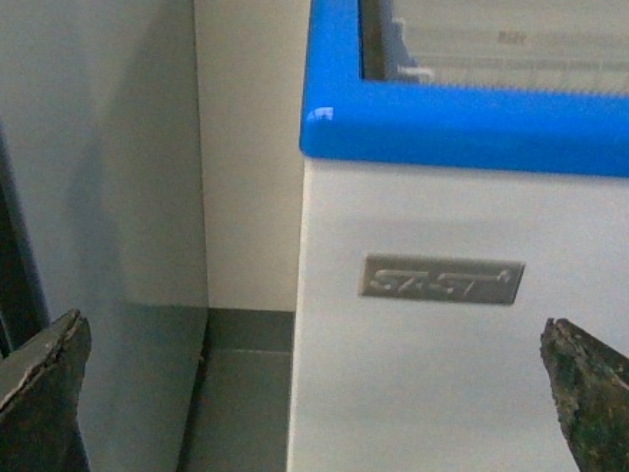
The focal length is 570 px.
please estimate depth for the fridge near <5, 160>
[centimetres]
Roughly 28.9 cm.

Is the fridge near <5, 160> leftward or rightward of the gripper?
I'd say left.

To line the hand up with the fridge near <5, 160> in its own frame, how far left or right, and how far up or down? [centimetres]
The gripper should go 14.0 cm to the left and 5.1 cm down.

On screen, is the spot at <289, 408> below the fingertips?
Yes.

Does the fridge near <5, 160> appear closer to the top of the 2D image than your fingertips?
Yes.

